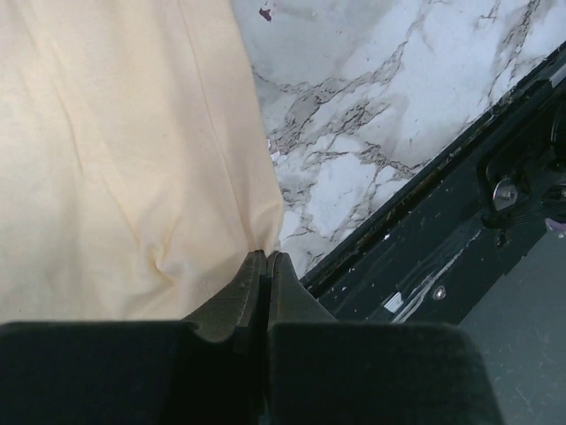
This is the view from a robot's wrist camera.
the spot at (432, 150) depth (from camera): 25.3 cm
camera depth of the spot at (488, 197): 28.4 cm
the spot at (121, 120) distance from lens: 15.0 cm
distance camera to the spot at (119, 377): 3.0 cm
range the spot at (121, 120) to the spot at (72, 48): 3.4 cm
the spot at (350, 230) camera range: 23.5 cm
